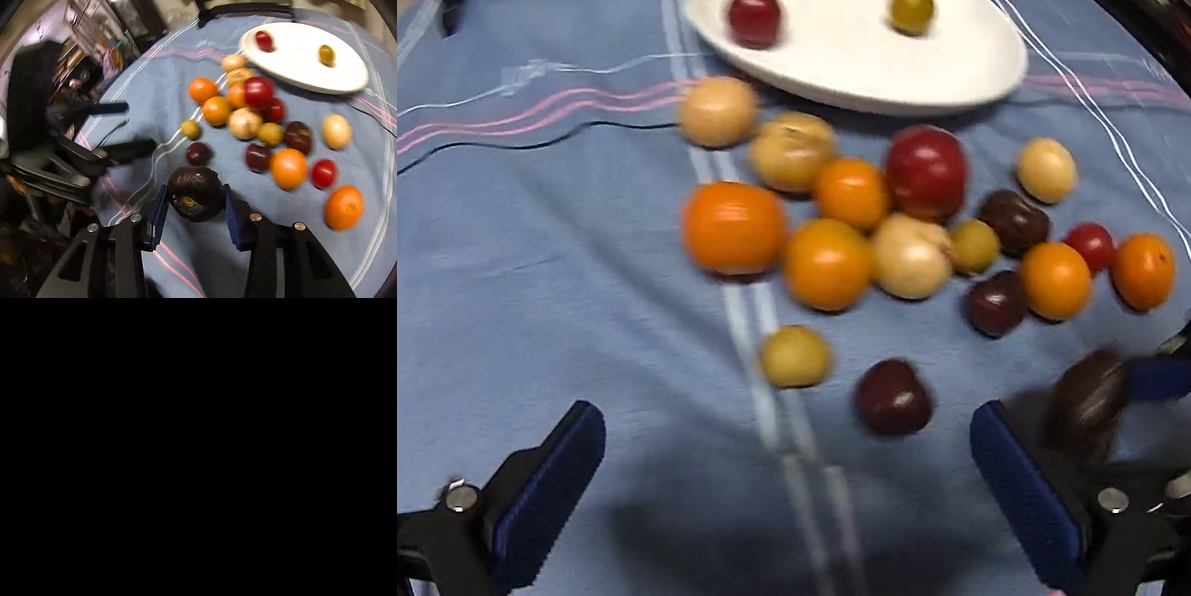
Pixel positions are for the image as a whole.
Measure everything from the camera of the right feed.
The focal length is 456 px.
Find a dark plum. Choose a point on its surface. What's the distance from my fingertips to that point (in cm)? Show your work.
Where the fingertips would meet: at (784, 392), depth ≈ 13.1 cm
Dark plum: at (894, 397), depth ≈ 16.4 cm
Ahead = object depth − fingertip depth = 16.4 − 13.1 = 3.3 cm
Right of the fingertips ≈ 4.1 cm
Down from the fingertips ≈ 1.2 cm
Total distance = √(ahead² + right² + down²) = √(3.3² + 4.1² + 1.2²) = 5.4 cm
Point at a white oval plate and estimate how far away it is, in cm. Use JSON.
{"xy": [934, 77], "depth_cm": 28.7}
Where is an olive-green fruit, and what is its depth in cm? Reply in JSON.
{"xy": [911, 9], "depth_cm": 29.3}
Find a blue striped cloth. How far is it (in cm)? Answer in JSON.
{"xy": [489, 286], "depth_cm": 19.6}
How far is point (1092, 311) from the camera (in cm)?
20.8
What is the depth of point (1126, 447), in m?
0.17
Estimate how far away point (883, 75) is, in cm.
28.2
